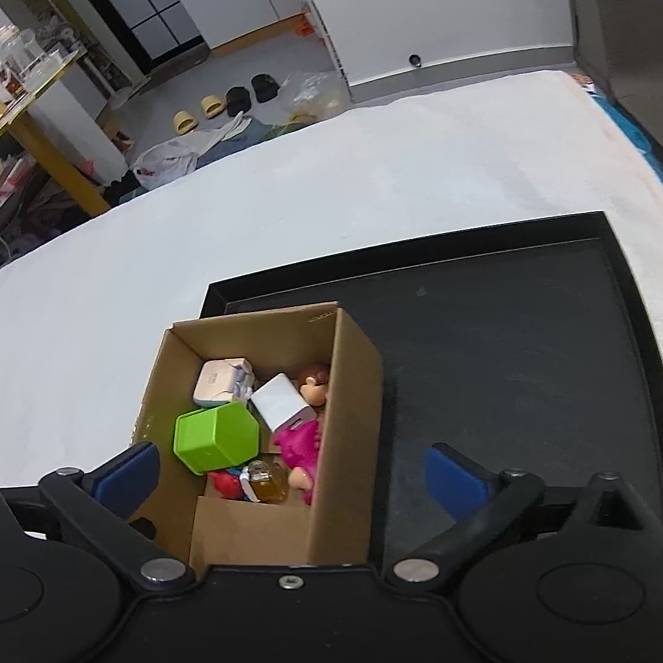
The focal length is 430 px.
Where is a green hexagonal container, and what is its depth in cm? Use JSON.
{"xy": [216, 438], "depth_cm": 29.0}
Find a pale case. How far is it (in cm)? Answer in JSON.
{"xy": [218, 379], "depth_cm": 34.3}
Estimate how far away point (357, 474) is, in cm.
25.4
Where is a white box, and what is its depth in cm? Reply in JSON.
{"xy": [282, 404], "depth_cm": 32.9}
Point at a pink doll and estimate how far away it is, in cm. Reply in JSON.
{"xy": [302, 450], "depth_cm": 29.7}
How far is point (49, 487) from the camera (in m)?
0.079
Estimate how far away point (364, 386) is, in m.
0.279
